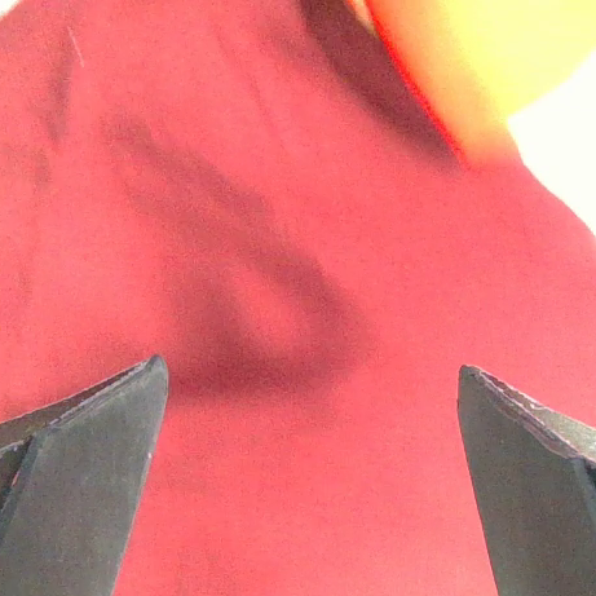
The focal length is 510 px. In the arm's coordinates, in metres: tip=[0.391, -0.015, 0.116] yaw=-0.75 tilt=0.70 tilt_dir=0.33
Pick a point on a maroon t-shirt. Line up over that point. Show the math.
Maroon t-shirt: at (216, 186)
Spot straight below the gripper: (240, 294)
Error right in the image ≈ -0.009 m
Error up in the image ≈ 0.051 m
Image right, in the arm's axes = (cos(yaw), sin(yaw)) = (cos(-0.75), sin(-0.75)) = (0.732, -0.682)
Image up, in the arm's axes = (-sin(yaw), cos(yaw)) = (0.682, 0.732)
Move = error right * image right + error up * image up = -0.009 * (0.732, -0.682) + 0.051 * (0.682, 0.732) = (0.028, 0.043) m
Goal = tip + move = (0.391, -0.015) + (0.028, 0.043) = (0.419, 0.028) m
Distance to move = sqrt(0.028^2 + 0.043^2) = 0.051 m
Already lined up (within 0.02 m)? 0.051 >= 0.02, so no
